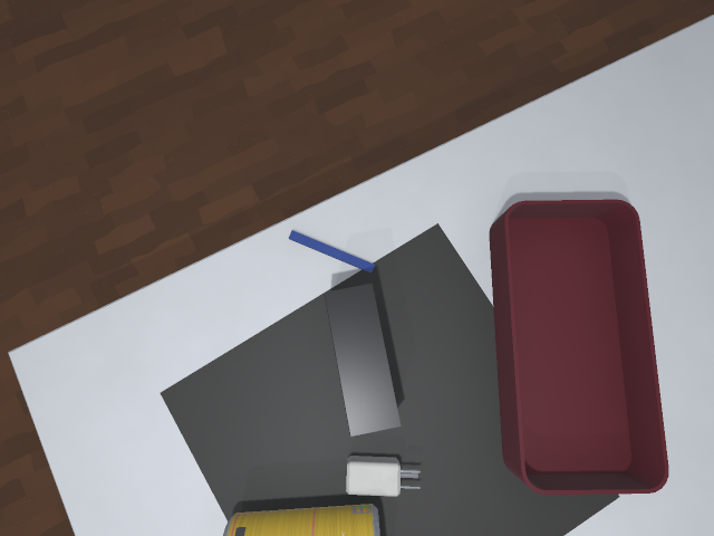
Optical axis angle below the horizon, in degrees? 80
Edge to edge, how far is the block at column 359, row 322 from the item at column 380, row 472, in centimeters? 2.9
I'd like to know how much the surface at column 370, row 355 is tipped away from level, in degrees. 0
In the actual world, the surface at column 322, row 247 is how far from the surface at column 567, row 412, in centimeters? 27.0
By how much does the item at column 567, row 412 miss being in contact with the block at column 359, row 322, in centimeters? 9.7
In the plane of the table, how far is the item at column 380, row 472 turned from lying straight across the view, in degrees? 2
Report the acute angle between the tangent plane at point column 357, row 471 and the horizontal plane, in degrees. 1
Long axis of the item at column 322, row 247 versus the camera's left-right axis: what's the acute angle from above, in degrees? 23
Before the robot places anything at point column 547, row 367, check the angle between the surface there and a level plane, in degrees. 0
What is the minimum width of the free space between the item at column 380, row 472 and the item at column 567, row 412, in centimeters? 7.7
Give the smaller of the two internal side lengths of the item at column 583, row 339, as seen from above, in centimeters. 11.0
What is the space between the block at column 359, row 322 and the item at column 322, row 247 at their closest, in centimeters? 2.0
